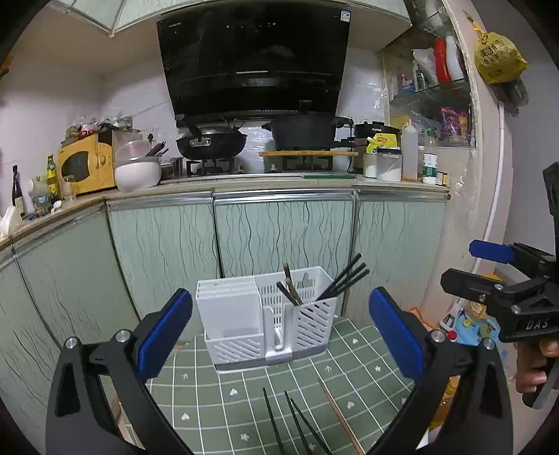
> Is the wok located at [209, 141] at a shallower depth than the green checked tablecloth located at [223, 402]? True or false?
False.
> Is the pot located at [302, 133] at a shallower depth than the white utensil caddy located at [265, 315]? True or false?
False.
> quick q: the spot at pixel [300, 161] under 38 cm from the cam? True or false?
False.
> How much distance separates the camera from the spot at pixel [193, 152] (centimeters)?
79 cm.
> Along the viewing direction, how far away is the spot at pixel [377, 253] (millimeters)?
714 mm.
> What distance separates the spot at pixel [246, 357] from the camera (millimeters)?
354 mm.
